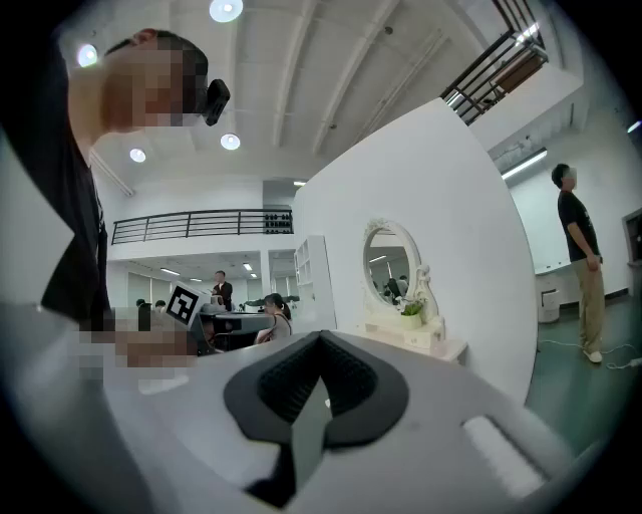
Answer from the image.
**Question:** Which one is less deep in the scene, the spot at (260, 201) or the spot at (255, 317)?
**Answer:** the spot at (255, 317)

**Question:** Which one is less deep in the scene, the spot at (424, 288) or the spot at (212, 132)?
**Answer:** the spot at (424, 288)

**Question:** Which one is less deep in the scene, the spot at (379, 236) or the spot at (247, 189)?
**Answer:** the spot at (379, 236)

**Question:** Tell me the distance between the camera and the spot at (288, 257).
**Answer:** 14.7 ft

